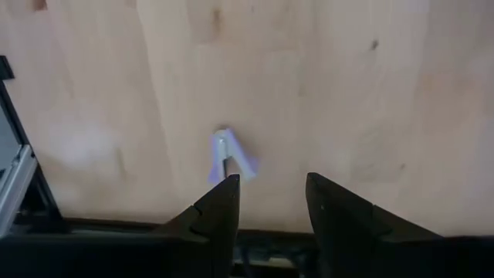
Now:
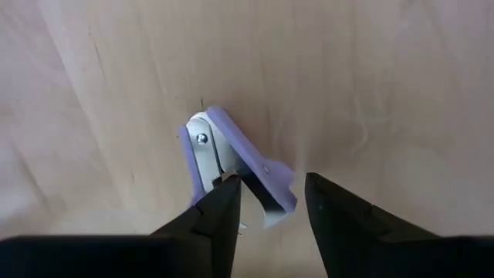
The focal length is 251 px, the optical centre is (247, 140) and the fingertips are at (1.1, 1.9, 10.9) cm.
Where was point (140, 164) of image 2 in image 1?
[186, 151]
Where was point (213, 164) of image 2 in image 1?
[224, 153]
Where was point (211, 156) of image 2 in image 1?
[224, 148]
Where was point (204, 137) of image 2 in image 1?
[222, 140]
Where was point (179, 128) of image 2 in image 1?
[209, 134]
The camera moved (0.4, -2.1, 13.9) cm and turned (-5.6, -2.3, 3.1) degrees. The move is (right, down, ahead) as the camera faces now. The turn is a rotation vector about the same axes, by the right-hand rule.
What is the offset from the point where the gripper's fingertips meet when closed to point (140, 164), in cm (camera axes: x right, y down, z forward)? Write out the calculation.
In image 1: (186, 151)
Lens distortion: small
Without the rotation = (186, 151) rotated by (5.6, 2.3, -3.1) degrees = (197, 129)
Parallax in x = 197 - 140 = 57 px
Pixels from centre = 197 - 247 = -50 px
Depth = (focal length * move right - pixels from centre * move ahead) / parallax = (251 * 0.4 - (-50) * 13.9) / 57 = (100.4 - (-695)) / 57 = 795.4 / 57 = 14.0 cm
Right of the camera = (x - centre x) * depth / focal length = (140 - 247) * 14.0 / 251 = -6.0 cm
Down from the camera = (y - centre y) * depth / focal length = (164 - 140) * 14.0 / 251 = 1.3 cm
Offset = (right, down, depth) - fingertips = (-6.0, 1.3, 14.0) - (1.1, 1.9, 10.9) = (-7.1, -0.6, 3.1) cm
Would the fingertips close on that exact spot? no
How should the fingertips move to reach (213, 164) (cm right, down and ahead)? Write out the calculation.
In image 1: (224, 153)
Lens distortion: small
Without the rotation = (224, 153) rotated by (5.6, 2.3, -3.1) degrees = (234, 129)
Parallax in y = 129 - 164 = -35 px
Pixels from centre = 129 - 140 = -11 px
Depth = (focal length * move down - pixels from centre * move ahead) / parallax = (251 * (-2.1) - (-11) * 13.9) / (-35) = (-527.1 - (-152.9)) / (-35) = -374.2 / (-35) = 10.7 cm
Right of the camera = (x - centre x) * depth / focal length = (213 - 247) * 10.7 / 251 = -1.4 cm
Down from the camera = (y - centre y) * depth / focal length = (164 - 140) * 10.7 / 251 = 1.0 cm
Offset = (right, down, depth) - fingertips = (-1.4, 1.0, 10.7) - (1.1, 1.9, 10.9) = (-2.5, -0.9, -0.2) cm
Would the fingertips close on that exact spot? maybe
